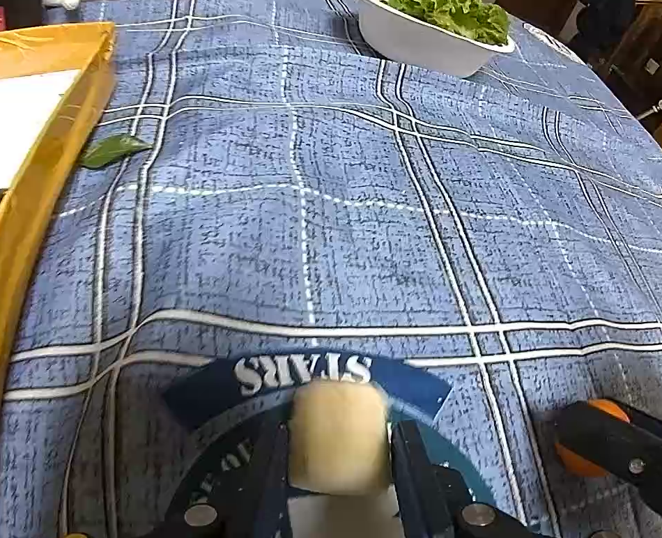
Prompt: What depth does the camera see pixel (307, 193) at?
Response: approximately 19.7 centimetres

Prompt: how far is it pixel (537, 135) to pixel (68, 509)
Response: approximately 38.1 centimetres

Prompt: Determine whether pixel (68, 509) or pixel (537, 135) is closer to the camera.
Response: pixel (68, 509)

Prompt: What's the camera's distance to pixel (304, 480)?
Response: approximately 10.6 centimetres

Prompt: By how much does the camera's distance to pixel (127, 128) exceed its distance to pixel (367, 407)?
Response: approximately 8.7 centimetres

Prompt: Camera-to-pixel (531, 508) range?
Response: approximately 13.0 centimetres

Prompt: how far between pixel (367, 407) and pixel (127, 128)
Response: approximately 18.6 centimetres

